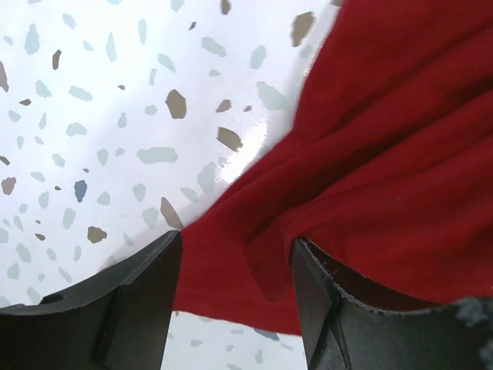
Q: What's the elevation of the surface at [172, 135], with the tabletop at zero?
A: 0.000 meters
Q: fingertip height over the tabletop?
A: 0.060 meters
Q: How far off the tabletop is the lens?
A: 0.190 meters
